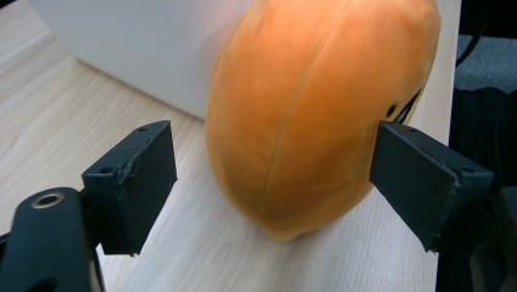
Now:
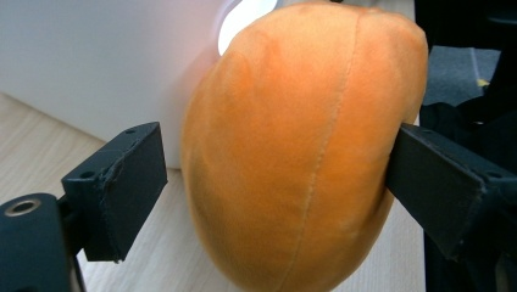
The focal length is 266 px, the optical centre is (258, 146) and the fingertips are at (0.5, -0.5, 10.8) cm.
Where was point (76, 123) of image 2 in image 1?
[133, 82]
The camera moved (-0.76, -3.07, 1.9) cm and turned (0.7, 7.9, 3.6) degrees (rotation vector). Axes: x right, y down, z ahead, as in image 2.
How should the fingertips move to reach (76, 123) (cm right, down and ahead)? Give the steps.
Match in image 1: (133, 82)
Lens distortion: small
Corrected for the turn = (133, 82) rotated by (-0.7, -7.9, -3.6) degrees = (81, 90)
Shift in y = 90 - 123 = -33 px
Pixels from centre = 90 - 146 = -56 px
Depth = (focal length * move down - pixels from centre * move ahead) / shift = (266 * (-3.07) - (-56) * 1.9) / (-33) = (-816.62 - (-106.4)) / (-33) = -710.22 / (-33) = 21.5 cm
Right of the camera: about -14.9 cm
Down from the camera: about -1.9 cm
From the fingertips = (right, down, depth) - fingertips = (-14.9, -1.9, 21.5) - (0.5, -0.5, 10.8) = (-15.4, -1.4, 10.7) cm
Is that point where the fingertips would close? no
